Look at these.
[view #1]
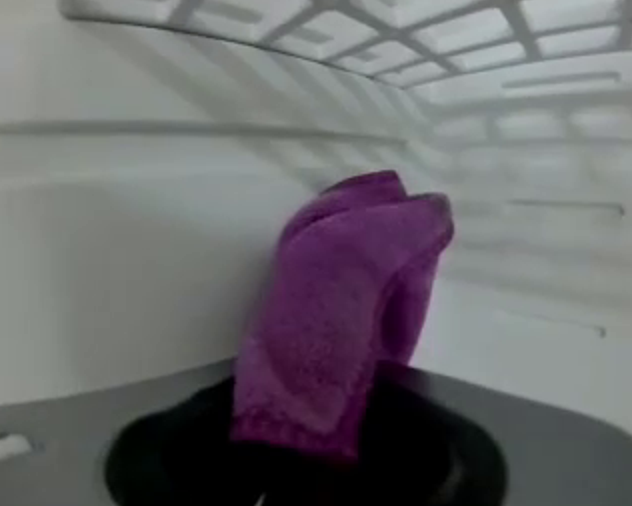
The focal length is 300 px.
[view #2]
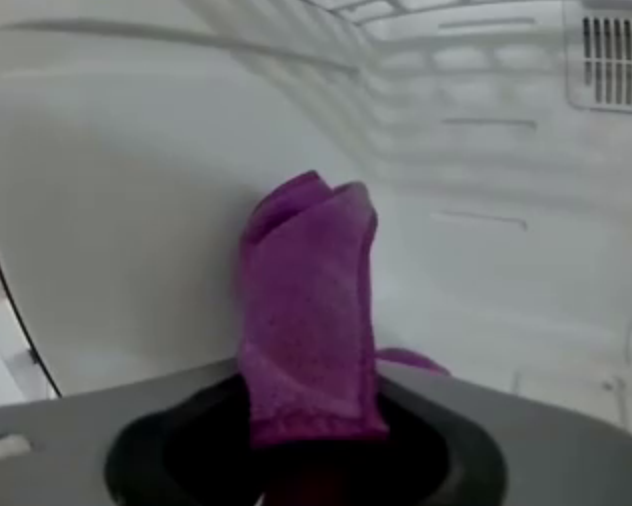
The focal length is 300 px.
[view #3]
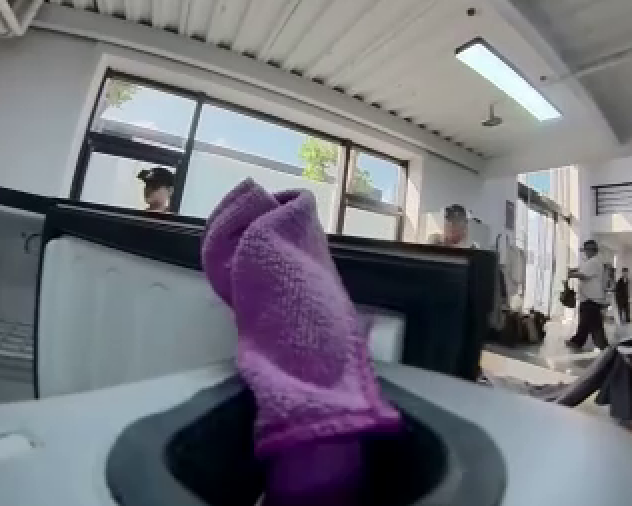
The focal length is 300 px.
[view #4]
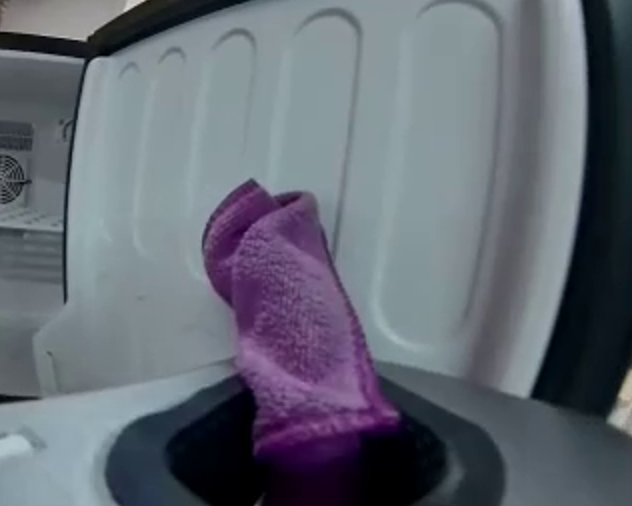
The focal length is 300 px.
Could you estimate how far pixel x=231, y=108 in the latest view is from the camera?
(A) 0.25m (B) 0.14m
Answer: (B) 0.14m
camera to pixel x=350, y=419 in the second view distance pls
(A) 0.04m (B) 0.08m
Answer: (B) 0.08m
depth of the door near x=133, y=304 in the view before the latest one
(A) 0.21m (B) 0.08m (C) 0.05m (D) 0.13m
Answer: (A) 0.21m
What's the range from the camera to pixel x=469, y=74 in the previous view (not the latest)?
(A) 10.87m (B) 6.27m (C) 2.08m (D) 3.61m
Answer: (C) 2.08m
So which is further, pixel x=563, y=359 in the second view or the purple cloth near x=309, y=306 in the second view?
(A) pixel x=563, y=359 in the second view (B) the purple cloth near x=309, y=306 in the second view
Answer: (A) pixel x=563, y=359 in the second view
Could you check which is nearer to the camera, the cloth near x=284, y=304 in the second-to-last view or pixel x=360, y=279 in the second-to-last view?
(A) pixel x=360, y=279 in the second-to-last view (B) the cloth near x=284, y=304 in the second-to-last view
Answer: (B) the cloth near x=284, y=304 in the second-to-last view
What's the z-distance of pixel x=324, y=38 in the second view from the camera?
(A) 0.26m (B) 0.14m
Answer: (B) 0.14m
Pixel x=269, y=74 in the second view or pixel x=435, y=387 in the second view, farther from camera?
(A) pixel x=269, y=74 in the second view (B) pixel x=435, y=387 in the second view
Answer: (A) pixel x=269, y=74 in the second view
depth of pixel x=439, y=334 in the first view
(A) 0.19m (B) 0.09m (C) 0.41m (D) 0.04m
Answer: (A) 0.19m
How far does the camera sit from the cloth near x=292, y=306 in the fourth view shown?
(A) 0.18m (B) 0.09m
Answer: (B) 0.09m
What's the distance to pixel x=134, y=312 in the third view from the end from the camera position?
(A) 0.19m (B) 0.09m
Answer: (B) 0.09m
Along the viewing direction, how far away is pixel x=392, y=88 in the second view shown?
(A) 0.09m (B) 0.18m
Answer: (B) 0.18m
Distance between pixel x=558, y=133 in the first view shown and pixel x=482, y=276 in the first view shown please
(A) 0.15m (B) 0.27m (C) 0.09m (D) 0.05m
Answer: (C) 0.09m
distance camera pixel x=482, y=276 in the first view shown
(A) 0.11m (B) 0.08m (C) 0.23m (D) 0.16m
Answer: (D) 0.16m
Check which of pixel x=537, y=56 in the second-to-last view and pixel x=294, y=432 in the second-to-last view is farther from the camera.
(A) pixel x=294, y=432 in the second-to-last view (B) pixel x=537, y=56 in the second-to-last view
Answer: (B) pixel x=537, y=56 in the second-to-last view
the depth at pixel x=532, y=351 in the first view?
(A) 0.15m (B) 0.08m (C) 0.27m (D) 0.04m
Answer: (A) 0.15m
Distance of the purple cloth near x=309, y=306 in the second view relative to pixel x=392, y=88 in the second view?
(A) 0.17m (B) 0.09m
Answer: (A) 0.17m
